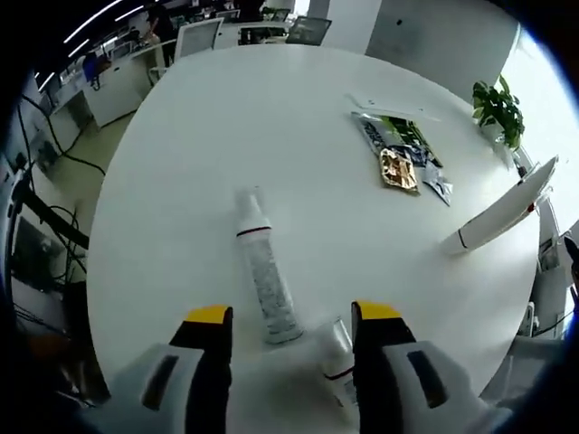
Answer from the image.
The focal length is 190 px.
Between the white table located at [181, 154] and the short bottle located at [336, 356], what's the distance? About 10.6 inches.
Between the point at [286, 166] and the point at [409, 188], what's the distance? About 6.2 inches.
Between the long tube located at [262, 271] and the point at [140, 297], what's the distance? About 5.0 inches.
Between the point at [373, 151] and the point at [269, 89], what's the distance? About 8.7 inches.
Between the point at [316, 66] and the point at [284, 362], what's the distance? About 23.6 inches.
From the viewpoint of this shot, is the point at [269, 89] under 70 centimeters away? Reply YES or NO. YES.
